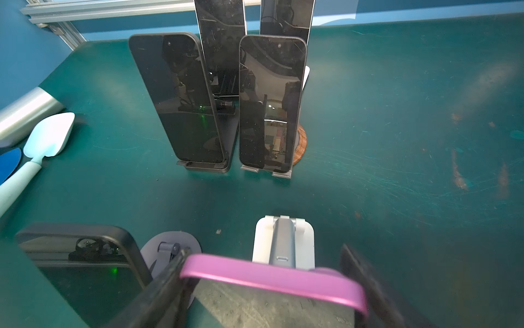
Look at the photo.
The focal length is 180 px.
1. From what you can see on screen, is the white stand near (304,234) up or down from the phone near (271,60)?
down
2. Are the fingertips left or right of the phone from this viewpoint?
left
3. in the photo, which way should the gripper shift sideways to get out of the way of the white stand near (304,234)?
left
